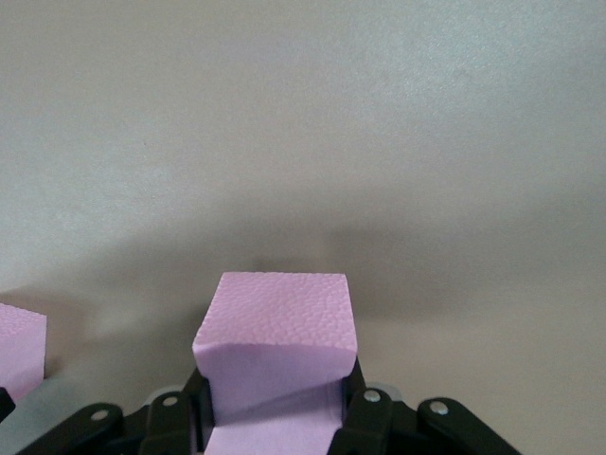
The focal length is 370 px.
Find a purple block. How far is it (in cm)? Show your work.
Position in the image: (22, 326)
Edge pixels: (23, 310), (23, 395)
Apparent span = 395 − 310 = 85 px
Physical span ≈ 6.6 cm
Depth = focal length × physical span ÷ apparent span = 370 × 6.6 ÷ 85 = 28.7 cm
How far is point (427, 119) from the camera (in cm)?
21.5
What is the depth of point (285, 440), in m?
0.13
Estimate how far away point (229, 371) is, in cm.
12.2
